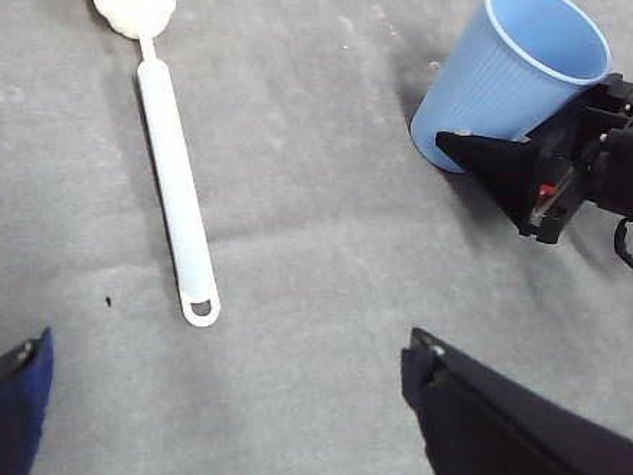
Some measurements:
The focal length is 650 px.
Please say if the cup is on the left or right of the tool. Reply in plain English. Relative to the gripper, the cup is on the right.
